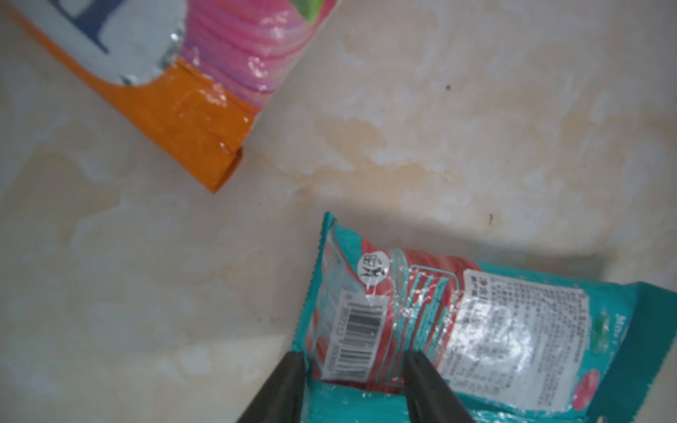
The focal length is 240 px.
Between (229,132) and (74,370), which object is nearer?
(229,132)

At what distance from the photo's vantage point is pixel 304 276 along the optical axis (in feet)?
0.34

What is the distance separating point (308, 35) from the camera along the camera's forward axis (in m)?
0.07

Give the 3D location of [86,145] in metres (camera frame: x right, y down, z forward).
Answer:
(-0.093, -0.027, 0.085)

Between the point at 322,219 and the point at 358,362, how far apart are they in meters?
0.05

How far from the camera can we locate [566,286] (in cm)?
10.0

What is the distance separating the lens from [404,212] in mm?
102

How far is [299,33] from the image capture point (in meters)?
0.07

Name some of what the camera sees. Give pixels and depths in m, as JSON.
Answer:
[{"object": "teal packet", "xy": [476, 322], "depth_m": 0.089}]

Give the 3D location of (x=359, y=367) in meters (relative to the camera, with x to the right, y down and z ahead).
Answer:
(0.004, 0.047, 0.083)

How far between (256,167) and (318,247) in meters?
0.04

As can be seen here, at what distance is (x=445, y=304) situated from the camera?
3.38 inches

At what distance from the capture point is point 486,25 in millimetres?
91

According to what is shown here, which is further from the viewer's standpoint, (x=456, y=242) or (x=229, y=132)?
(x=456, y=242)

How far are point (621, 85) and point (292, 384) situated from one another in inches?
6.82

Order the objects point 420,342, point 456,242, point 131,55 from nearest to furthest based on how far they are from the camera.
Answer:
1. point 131,55
2. point 420,342
3. point 456,242

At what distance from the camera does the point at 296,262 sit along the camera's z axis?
0.334 feet

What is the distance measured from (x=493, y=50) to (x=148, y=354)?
0.611ft
